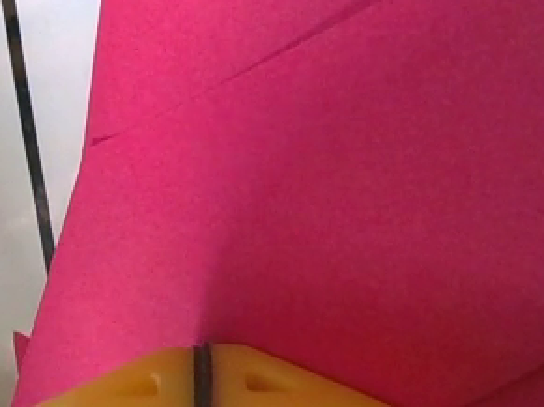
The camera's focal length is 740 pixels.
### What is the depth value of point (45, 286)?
12.0 centimeters

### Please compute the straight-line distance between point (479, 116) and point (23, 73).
7.1 centimeters

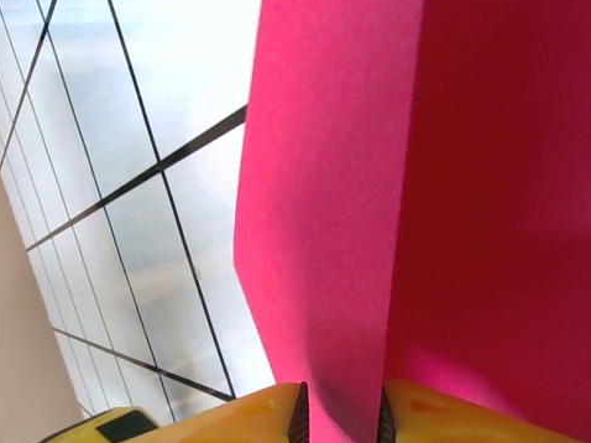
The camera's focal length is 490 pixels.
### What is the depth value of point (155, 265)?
23.6 centimeters

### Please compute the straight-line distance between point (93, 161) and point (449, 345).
23.1 centimeters

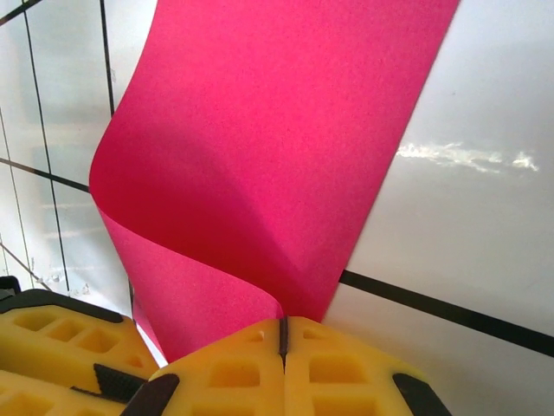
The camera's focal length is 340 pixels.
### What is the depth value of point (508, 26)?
5.7 centimeters

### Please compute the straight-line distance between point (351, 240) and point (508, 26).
5.1 centimeters

